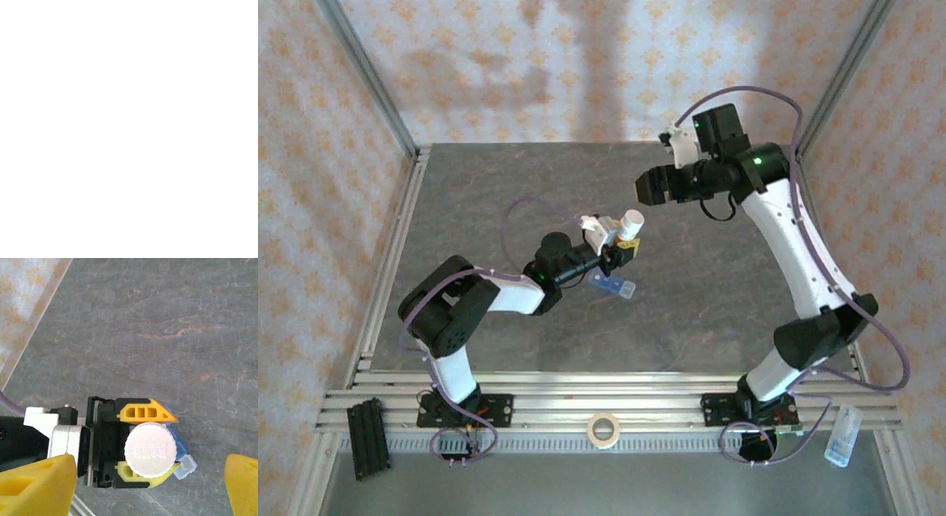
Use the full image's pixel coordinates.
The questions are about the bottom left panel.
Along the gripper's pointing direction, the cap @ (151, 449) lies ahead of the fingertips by 5.6cm.
